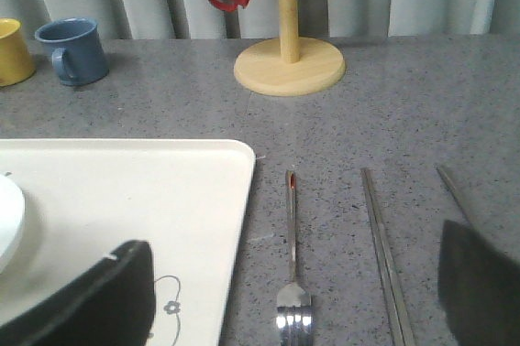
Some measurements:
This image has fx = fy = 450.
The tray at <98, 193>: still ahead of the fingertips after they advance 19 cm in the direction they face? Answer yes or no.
yes
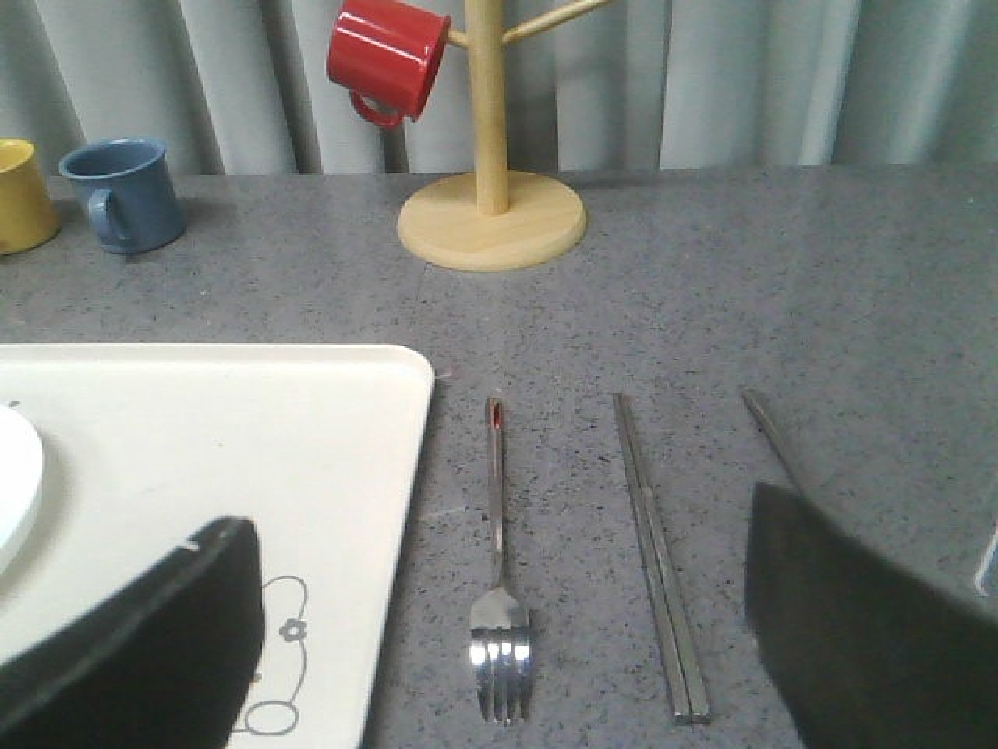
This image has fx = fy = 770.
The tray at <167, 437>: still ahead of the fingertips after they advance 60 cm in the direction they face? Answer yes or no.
no
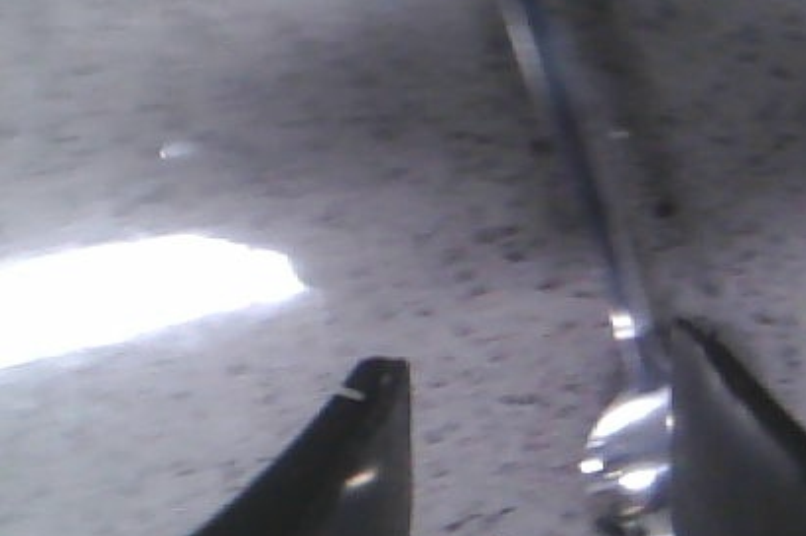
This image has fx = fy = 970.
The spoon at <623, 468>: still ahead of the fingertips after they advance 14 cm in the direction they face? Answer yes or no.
no
